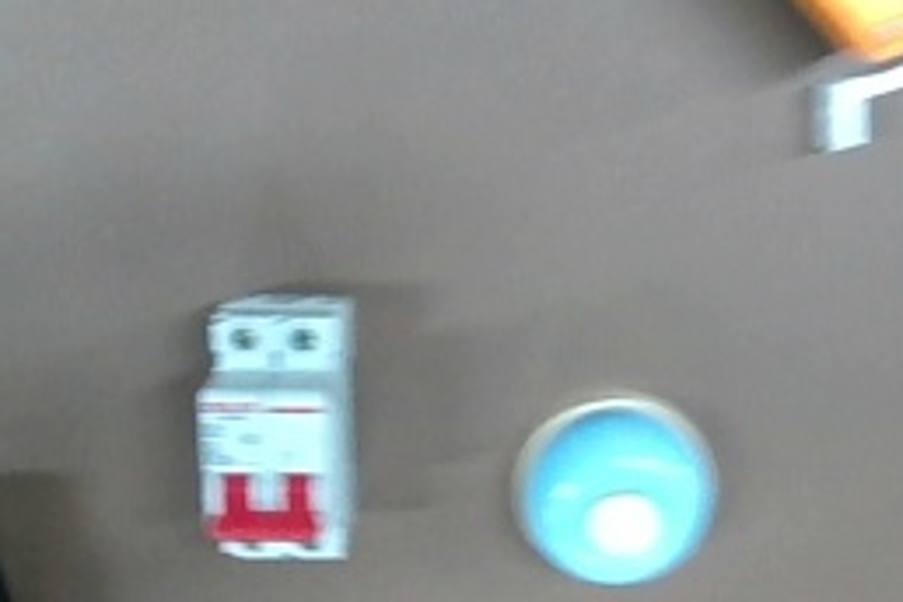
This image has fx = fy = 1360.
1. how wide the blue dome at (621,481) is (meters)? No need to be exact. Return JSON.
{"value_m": 0.07}
